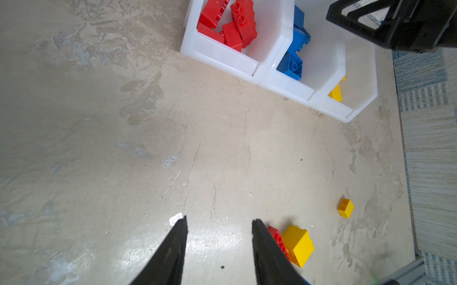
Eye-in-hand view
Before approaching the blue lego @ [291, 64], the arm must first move 11.7 cm right and 7.1 cm up.
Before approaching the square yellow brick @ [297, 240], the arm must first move 11.6 cm right and 14.7 cm down.
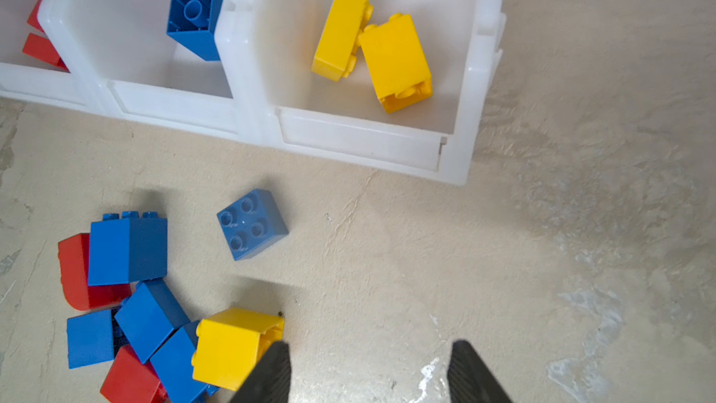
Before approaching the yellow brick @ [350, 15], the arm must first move 0.9 cm left and 7.0 cm up.
